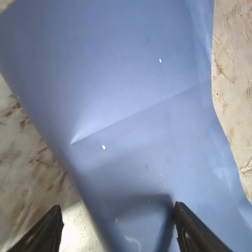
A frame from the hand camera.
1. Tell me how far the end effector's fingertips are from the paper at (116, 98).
7.1 centimeters
